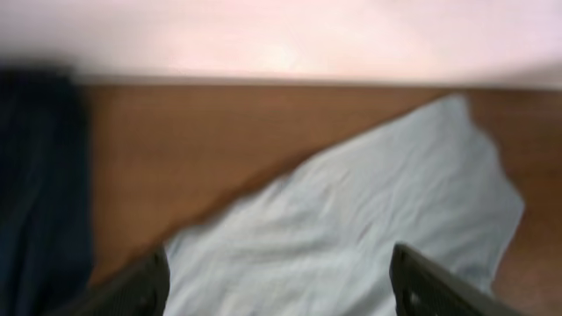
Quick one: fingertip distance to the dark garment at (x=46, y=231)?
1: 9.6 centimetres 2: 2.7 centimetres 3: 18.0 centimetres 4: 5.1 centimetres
3

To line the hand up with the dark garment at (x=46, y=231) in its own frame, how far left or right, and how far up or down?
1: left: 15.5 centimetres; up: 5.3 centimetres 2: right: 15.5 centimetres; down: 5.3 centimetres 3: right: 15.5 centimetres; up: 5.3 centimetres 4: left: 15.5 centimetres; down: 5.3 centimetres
4

